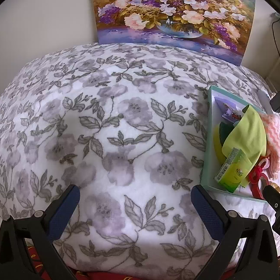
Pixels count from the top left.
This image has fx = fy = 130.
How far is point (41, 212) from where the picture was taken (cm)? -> 5.8 centimeters
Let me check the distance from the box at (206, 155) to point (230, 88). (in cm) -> 26.2 centimeters
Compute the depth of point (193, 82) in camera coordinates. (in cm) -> 30.4 centimeters
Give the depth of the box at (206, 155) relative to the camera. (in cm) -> 20.6 centimeters
